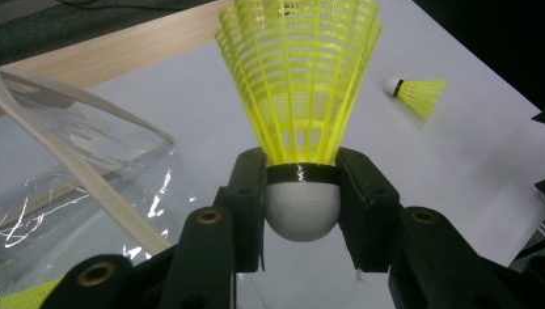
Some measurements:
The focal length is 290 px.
Q: Give me the range from the camera to the spot at (x=173, y=136). Measure in centimeters.
A: In this image, the depth of the spot at (x=173, y=136) is roughly 36.3 cm.
Q: What's the camera-distance offset of the spot at (x=503, y=68) beyond the spot at (x=341, y=295)? Measure in centimeters.
A: The depth of the spot at (x=503, y=68) exceeds that of the spot at (x=341, y=295) by 32.5 cm.
Q: Guess how far the spot at (x=163, y=157) is from the lens. Measure in centimeters.
A: The spot at (x=163, y=157) appears at a camera distance of 34.5 cm.
Q: Is the distance from the camera to the spot at (x=62, y=261) greater than the distance to the spot at (x=397, y=85)?
A: no
Q: How far does the spot at (x=440, y=194) lie from the point of view of this shot? Measure in centimeters.
A: The range from the camera to the spot at (x=440, y=194) is 39.4 cm.
